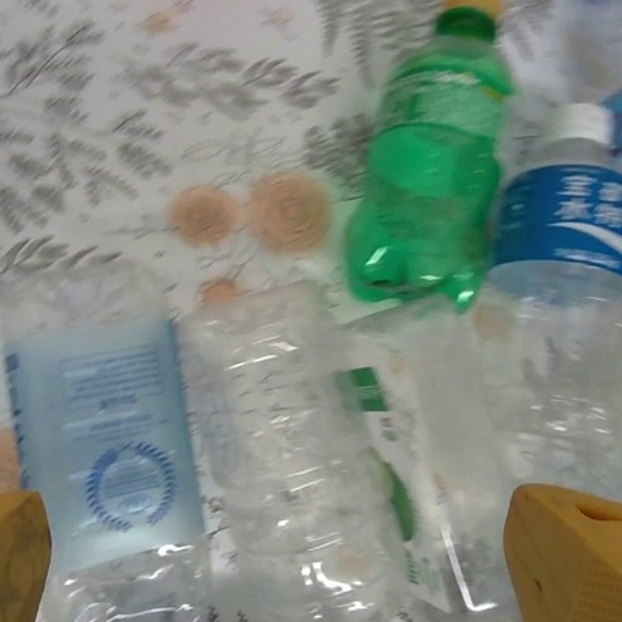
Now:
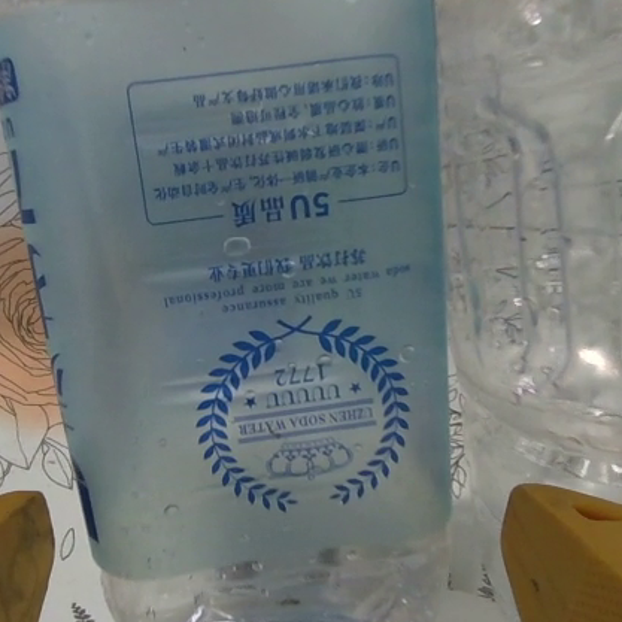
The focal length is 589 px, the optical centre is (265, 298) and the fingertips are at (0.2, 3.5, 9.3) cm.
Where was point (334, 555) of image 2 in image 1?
[151, 553]
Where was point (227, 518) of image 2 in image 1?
[101, 537]
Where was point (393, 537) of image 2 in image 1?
[175, 538]
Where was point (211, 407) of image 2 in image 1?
[92, 483]
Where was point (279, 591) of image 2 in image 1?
[128, 577]
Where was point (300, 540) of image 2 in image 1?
[135, 546]
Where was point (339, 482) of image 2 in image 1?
[149, 514]
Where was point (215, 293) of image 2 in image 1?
[94, 435]
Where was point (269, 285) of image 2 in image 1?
[114, 430]
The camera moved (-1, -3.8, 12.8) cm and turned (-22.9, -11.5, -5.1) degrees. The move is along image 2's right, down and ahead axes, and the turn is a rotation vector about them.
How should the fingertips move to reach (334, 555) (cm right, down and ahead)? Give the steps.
In image 1: (151, 553)
Lens distortion: small
Corrected for the turn = (151, 553) rotated by (22.9, 11.5, 5.1) degrees = (266, 296)
Disparity in y = 296 - 555 = -259 px
Pixels from centre = 296 - 298 = -2 px
Depth = (focal length · move down - pixels from centre · move ahead) / disparity = (589 · (-3.8) - (-2) · 12.8) / (-259) = (-2238.2 - (-25.6)) / (-259) = -2212.6 / (-259) = 8.5 cm
Right of the camera = (x - centre x) · depth / focal length = (334 - 265) · 8.5 / 589 = 1.0 cm
Down from the camera = (y - centre y) · depth / focal length = (555 - 298) · 8.5 / 589 = 3.7 cm
Offset = (right, down, depth) - fingertips = (1.0, 3.7, 8.5) - (0.2, 3.5, 9.3) = (0.8, 0.2, -0.8) cm
If I closed now, would that point be between the fingertips? yes
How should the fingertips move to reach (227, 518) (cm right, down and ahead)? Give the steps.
In image 1: (101, 537)
Lens distortion: small
Corrected for the turn = (101, 537) rotated by (22.9, 11.5, 5.1) degrees = (223, 277)
Disparity in y = 277 - 518 = -241 px
Pixels from centre = 277 - 298 = -21 px
Depth = (focal length · move down - pixels from centre · move ahead) / disparity = (589 · (-3.8) - (-21) · 12.8) / (-241) = (-2238.2 - (-268.8)) / (-241) = -1969.4 / (-241) = 8.2 cm
Right of the camera = (x - centre x) · depth / focal length = (227 - 265) · 8.2 / 589 = -0.5 cm
Down from the camera = (y - centre y) · depth / focal length = (518 - 298) · 8.2 / 589 = 3.1 cm
Offset = (right, down, depth) - fingertips = (-0.5, 3.1, 8.2) - (0.2, 3.5, 9.3) = (-0.7, -0.4, -1.1) cm
If I closed now, would that point be between the fingertips? yes
